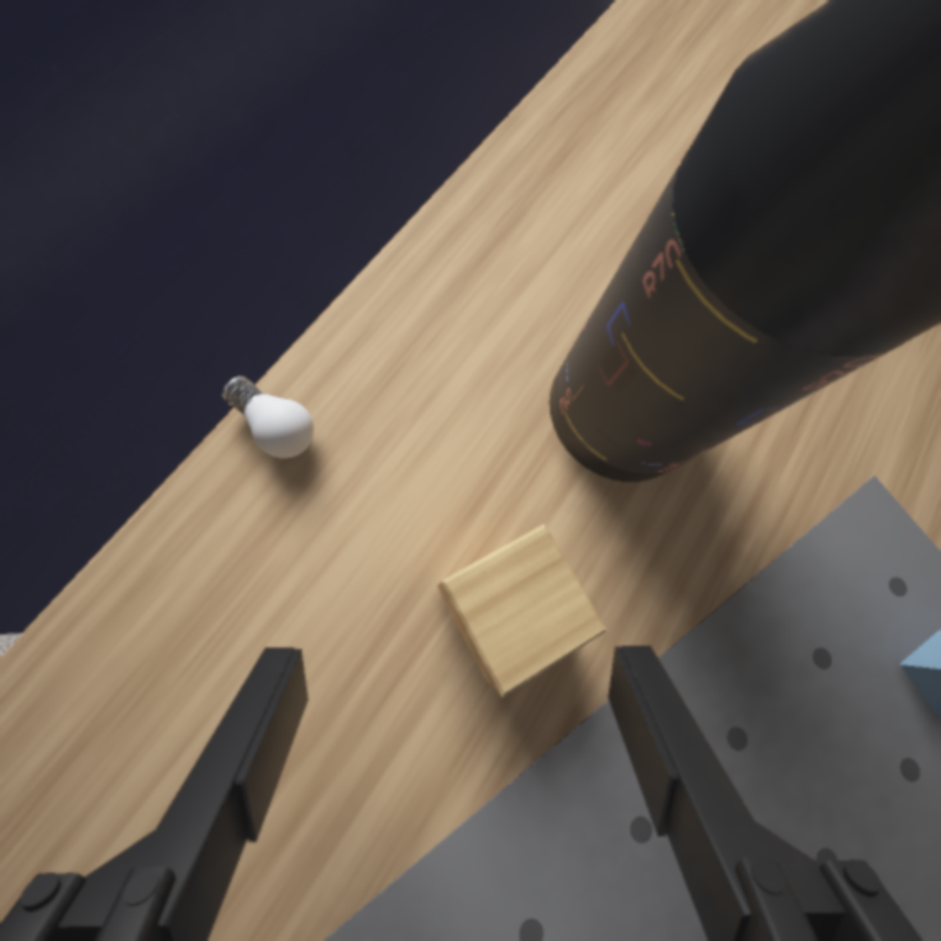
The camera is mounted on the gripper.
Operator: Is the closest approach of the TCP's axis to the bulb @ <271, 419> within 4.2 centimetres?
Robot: no
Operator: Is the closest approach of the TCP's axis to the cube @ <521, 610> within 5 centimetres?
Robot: yes
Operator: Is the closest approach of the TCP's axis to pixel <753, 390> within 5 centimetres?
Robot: no
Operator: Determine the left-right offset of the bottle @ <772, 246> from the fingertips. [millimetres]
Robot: Something like 59 millimetres to the right.
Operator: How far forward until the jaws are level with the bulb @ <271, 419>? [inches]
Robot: 2.8 inches more.
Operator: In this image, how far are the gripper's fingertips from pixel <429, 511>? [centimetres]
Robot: I estimate 7.9 centimetres.
